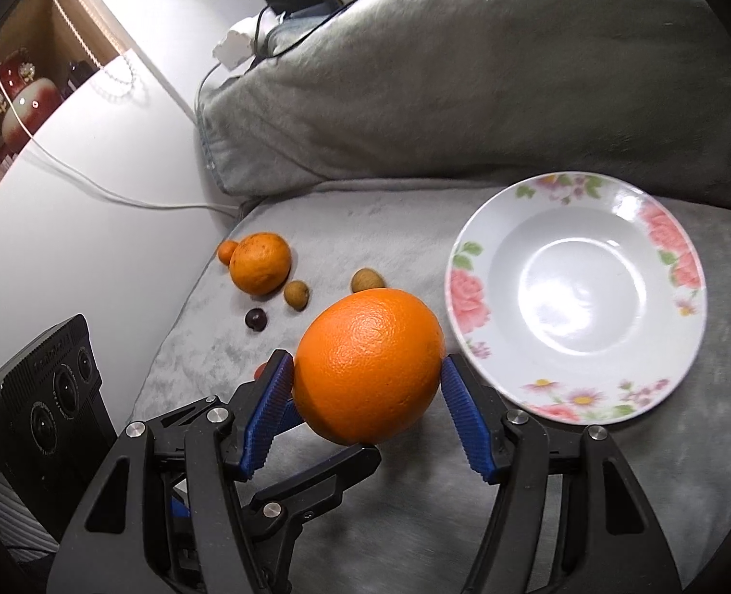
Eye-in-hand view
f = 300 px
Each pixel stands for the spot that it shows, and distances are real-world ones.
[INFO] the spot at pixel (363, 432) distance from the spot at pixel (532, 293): 14.0 cm.
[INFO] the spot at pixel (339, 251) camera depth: 29.4 cm.
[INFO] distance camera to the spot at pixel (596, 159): 16.7 cm.
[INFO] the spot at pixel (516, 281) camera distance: 18.2 cm.
